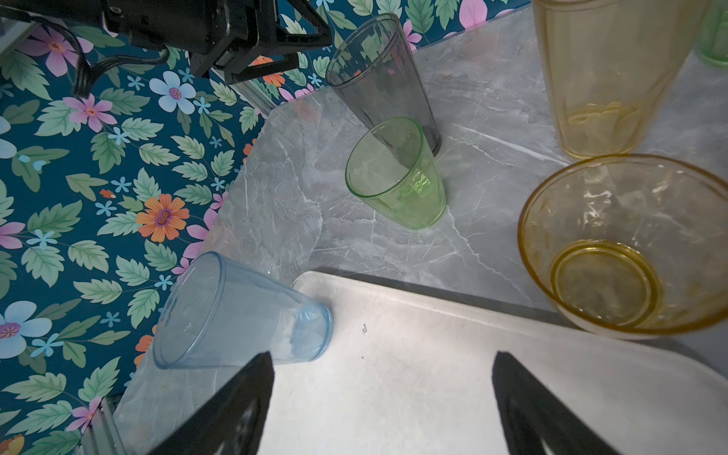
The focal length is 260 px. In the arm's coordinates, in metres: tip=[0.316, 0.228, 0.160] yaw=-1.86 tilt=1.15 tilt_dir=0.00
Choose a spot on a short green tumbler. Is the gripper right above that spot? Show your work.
Short green tumbler: pixel (385, 149)
Where the gripper would land: (480, 385)
Error right in the picture ≈ -0.032 m
Error up in the picture ≈ 0.196 m
Picture right, in the arm's axes = (cos(yaw), sin(yaw)) = (cos(-1.86), sin(-1.86)) = (-0.285, -0.958)
Picture up, in the arm's axes = (-sin(yaw), cos(yaw)) = (0.958, -0.285)
Move = error right × picture right + error up × picture up = -0.032 × (-0.285, -0.958) + 0.196 × (0.958, -0.285) = (0.197, -0.025) m
Target = tip + move = (0.316, 0.228) + (0.197, -0.025) = (0.513, 0.203) m
Distance to move = √(0.197² + (-0.025)²) = 0.199 m
Lined up (within 0.02 m)? 0.199 ≥ 0.02, so no
